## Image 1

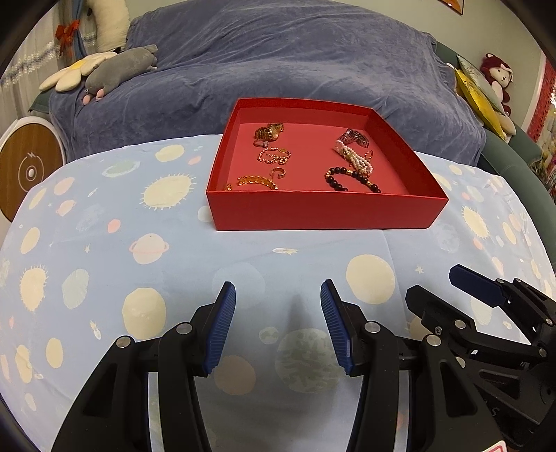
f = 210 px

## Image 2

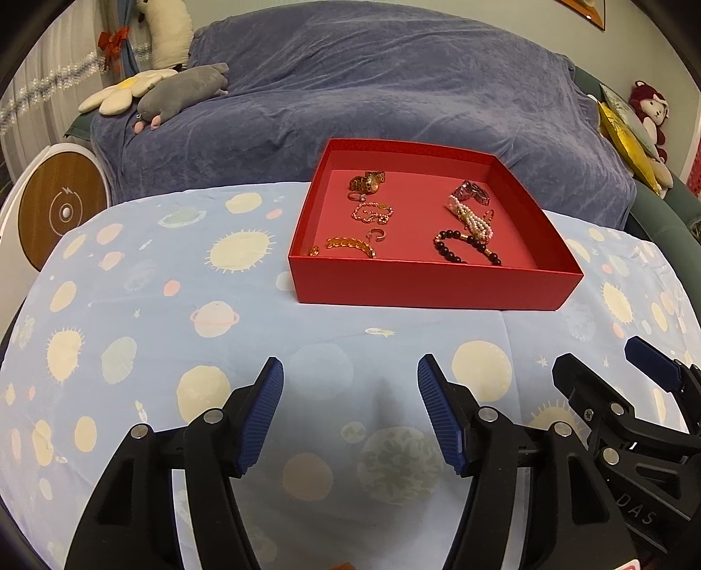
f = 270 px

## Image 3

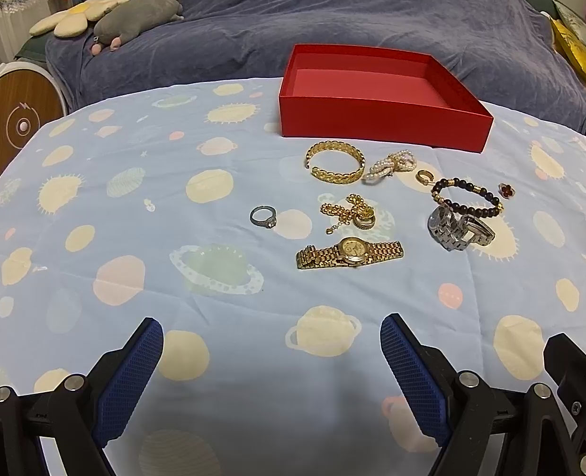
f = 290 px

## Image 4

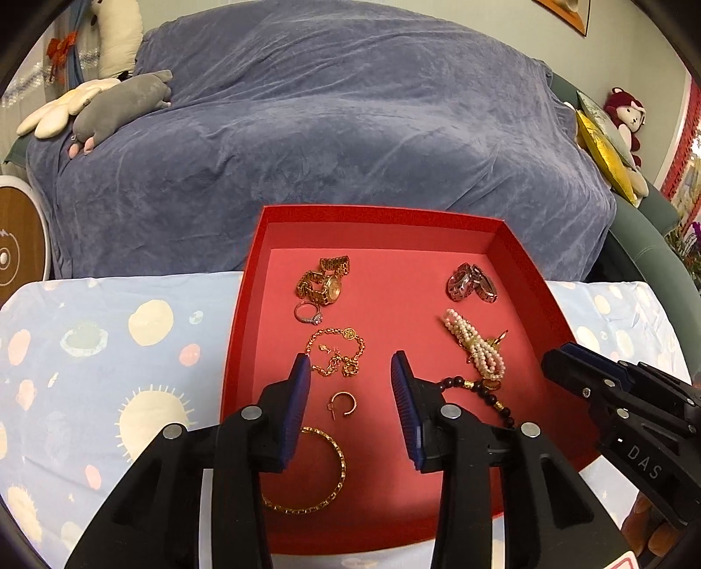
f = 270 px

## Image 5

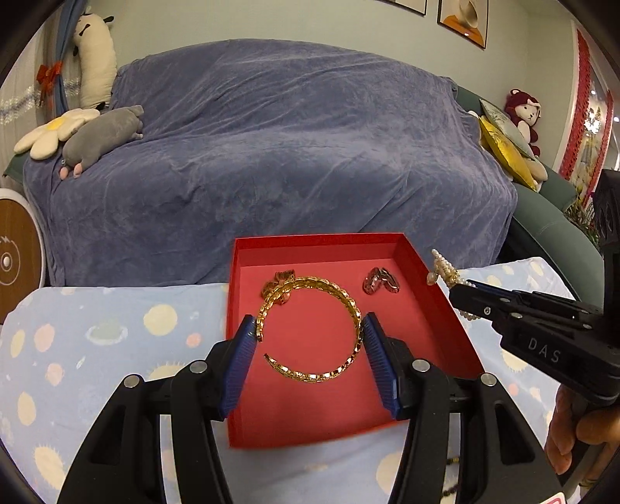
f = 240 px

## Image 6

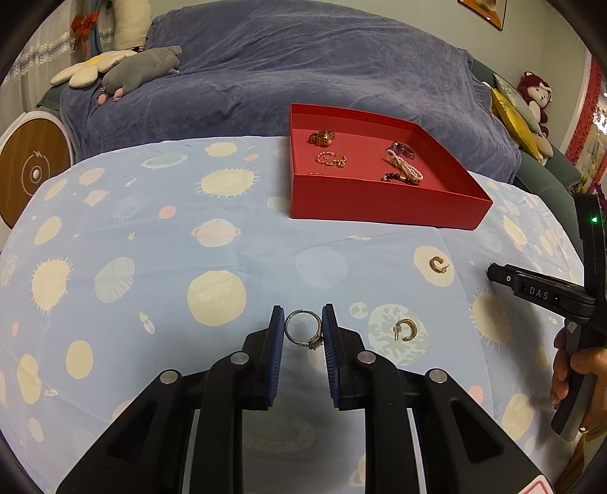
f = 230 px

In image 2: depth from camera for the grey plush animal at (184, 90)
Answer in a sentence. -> The distance from the camera to the grey plush animal at (184, 90) is 67.1 centimetres.
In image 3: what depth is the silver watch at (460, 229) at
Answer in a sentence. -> Measured from the camera, the silver watch at (460, 229) is 21.4 centimetres away.
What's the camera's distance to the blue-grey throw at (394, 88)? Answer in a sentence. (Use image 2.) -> From where the picture was taken, the blue-grey throw at (394, 88) is about 78.6 centimetres away.
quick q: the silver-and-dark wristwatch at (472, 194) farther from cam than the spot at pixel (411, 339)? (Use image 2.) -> yes
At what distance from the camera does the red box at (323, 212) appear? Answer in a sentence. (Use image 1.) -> The red box at (323, 212) has a depth from the camera of 18.5 centimetres.
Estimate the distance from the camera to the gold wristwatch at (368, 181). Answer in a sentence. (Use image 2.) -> Relative to the camera, the gold wristwatch at (368, 181) sits at a depth of 30.6 centimetres.
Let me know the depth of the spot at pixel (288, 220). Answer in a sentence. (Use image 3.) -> The spot at pixel (288, 220) has a depth from the camera of 22.8 centimetres.
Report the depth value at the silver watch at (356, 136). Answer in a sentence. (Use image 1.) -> The distance between the lens and the silver watch at (356, 136) is 31.3 centimetres.
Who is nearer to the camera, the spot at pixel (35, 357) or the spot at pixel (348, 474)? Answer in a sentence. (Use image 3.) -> In the depth comparison of the spot at pixel (35, 357) and the spot at pixel (348, 474), the closer one is the spot at pixel (348, 474).
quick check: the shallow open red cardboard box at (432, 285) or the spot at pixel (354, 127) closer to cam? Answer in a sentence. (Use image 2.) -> Of the shallow open red cardboard box at (432, 285) and the spot at pixel (354, 127), the shallower in depth is the shallow open red cardboard box at (432, 285).
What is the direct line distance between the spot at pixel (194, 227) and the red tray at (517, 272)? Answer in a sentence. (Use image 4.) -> A string stretched from the spot at pixel (194, 227) to the red tray at (517, 272) would measure 72.4 centimetres.
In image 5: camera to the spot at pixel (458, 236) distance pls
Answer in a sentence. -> The estimated depth of the spot at pixel (458, 236) from the camera is 83.9 centimetres.
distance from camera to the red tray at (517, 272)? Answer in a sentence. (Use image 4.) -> The picture puts the red tray at (517, 272) at a depth of 22.8 centimetres.
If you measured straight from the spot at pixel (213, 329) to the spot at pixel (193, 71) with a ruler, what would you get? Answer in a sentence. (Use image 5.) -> Measured point to point, the spot at pixel (213, 329) and the spot at pixel (193, 71) are 127.5 centimetres apart.
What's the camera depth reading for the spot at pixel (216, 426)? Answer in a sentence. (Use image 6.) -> The depth at the spot at pixel (216, 426) is 4.3 centimetres.
